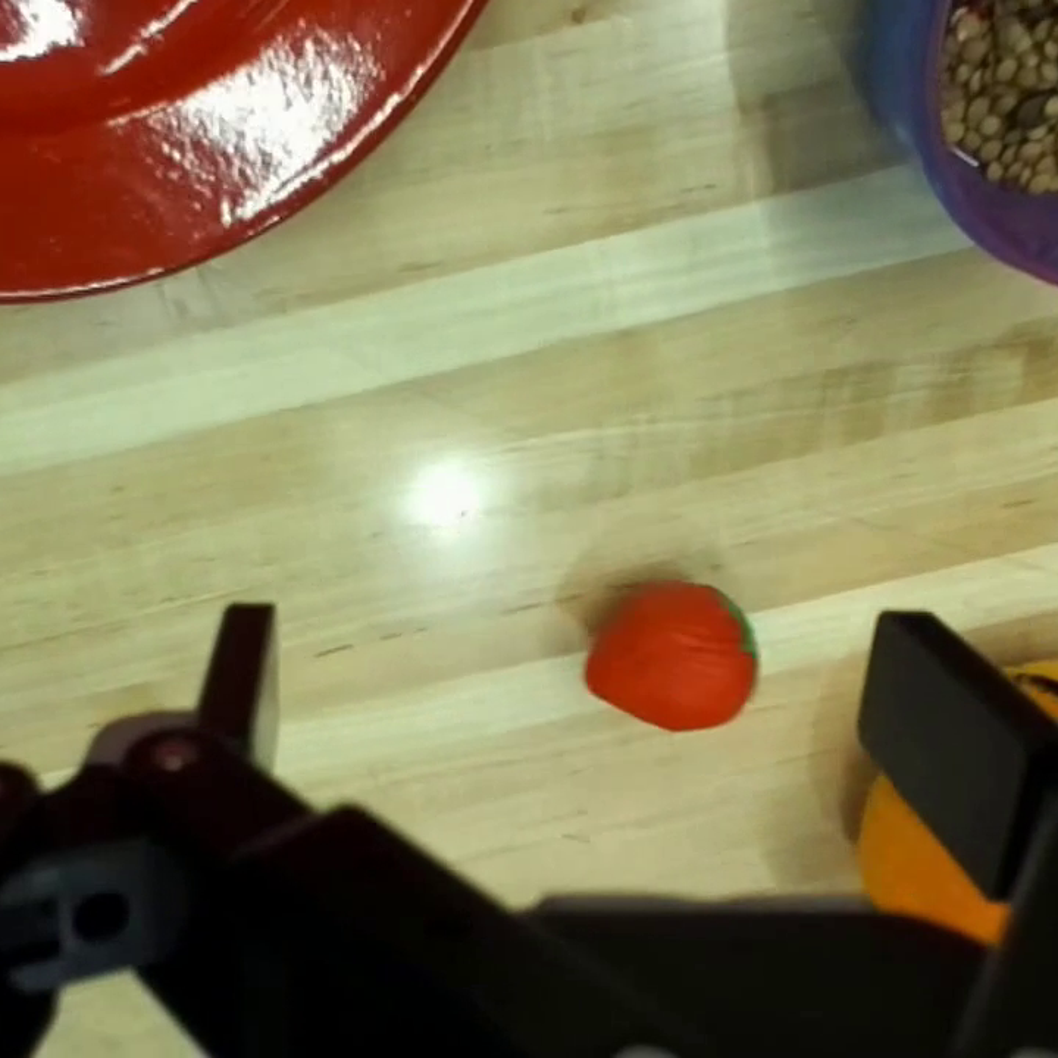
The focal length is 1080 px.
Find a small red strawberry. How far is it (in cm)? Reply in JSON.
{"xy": [675, 656], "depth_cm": 30.8}
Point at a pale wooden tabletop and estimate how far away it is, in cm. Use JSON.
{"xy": [22, 513], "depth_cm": 31.0}
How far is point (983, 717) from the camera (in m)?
0.129
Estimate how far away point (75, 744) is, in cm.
35.1
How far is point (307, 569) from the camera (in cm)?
32.6
